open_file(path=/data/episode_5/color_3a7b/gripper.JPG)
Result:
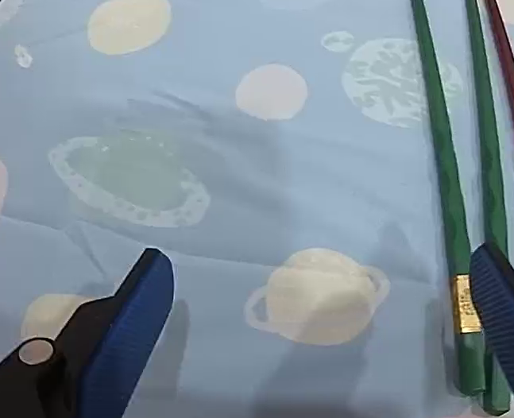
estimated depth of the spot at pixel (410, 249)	16.0 centimeters
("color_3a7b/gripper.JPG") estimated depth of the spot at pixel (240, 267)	16.4 centimeters
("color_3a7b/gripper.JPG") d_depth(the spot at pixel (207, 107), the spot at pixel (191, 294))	3.6 centimeters
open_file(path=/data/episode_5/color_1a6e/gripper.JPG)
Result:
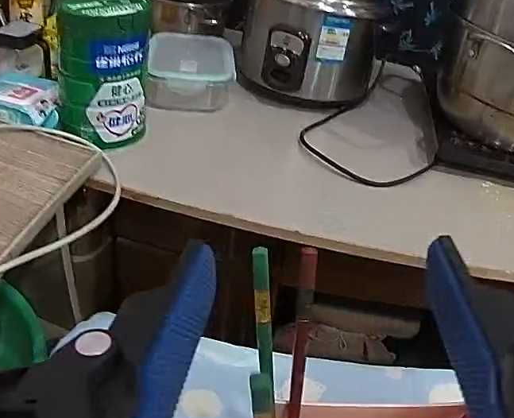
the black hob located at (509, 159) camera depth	68.1 centimeters
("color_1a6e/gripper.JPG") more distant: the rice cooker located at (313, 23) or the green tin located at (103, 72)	the rice cooker
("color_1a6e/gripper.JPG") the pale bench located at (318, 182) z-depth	64.4 centimeters
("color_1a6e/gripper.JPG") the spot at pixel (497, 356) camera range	7.8 centimeters
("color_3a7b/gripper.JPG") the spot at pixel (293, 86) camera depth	19.8 centimeters
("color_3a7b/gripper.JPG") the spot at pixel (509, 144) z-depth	17.3 centimeters
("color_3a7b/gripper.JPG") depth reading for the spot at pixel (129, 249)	17.1 centimeters
